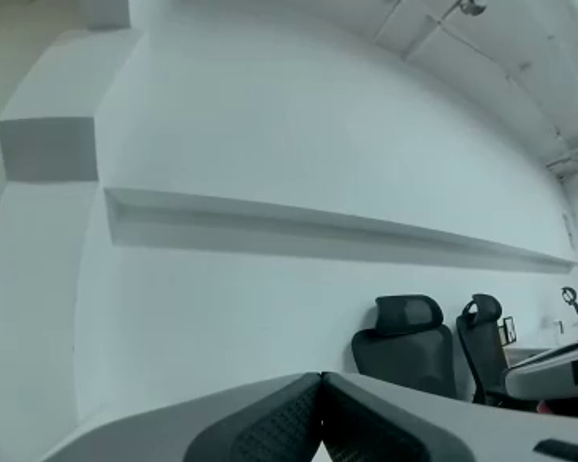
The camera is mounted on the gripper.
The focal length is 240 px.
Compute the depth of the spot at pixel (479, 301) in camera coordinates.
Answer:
Seen from the camera, the spot at pixel (479, 301) lies at a depth of 1110 millimetres.
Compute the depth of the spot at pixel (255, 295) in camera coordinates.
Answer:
Seen from the camera, the spot at pixel (255, 295) lies at a depth of 959 millimetres.
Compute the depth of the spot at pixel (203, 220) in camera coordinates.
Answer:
Seen from the camera, the spot at pixel (203, 220) lies at a depth of 992 millimetres.
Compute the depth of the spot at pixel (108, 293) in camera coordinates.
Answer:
Seen from the camera, the spot at pixel (108, 293) lies at a depth of 791 millimetres.
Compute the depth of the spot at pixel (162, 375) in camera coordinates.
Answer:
Seen from the camera, the spot at pixel (162, 375) lies at a depth of 776 millimetres.
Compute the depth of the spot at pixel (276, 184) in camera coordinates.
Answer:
Seen from the camera, the spot at pixel (276, 184) lies at a depth of 942 millimetres.
